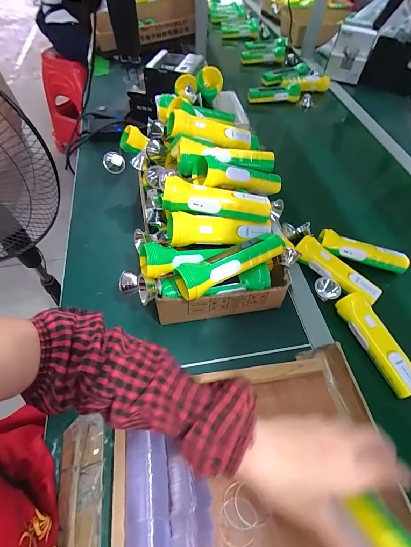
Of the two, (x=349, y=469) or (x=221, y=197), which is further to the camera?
(x=221, y=197)

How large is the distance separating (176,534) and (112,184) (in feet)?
2.089

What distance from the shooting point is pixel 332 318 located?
54.2 centimetres

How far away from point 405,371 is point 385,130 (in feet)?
3.481

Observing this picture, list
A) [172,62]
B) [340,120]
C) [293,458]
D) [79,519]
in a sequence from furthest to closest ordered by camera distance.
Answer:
[340,120] > [172,62] > [79,519] > [293,458]

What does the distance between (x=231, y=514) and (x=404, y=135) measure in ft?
4.283

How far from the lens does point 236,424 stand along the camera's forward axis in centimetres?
24.7

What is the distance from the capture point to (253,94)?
970 millimetres

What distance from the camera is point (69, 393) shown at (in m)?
0.276

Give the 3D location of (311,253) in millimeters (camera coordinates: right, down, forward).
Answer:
(193, -37, 545)

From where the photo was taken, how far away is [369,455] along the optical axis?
0.849ft

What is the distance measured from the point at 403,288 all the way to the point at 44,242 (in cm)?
163.7

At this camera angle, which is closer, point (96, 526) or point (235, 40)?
point (96, 526)

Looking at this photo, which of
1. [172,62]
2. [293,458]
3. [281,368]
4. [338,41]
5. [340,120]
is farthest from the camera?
[340,120]

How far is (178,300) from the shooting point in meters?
0.428

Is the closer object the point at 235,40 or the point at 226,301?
the point at 226,301

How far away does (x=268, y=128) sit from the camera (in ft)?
3.709

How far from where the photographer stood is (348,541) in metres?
0.234

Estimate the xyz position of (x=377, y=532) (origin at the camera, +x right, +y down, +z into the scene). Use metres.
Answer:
(0.147, 0.221, 0.256)

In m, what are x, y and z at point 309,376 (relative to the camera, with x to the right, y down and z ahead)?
(0.154, 0.154, 0.446)

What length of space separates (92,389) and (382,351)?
1.354 feet

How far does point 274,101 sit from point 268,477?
1.084m

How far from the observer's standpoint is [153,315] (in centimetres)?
48.8
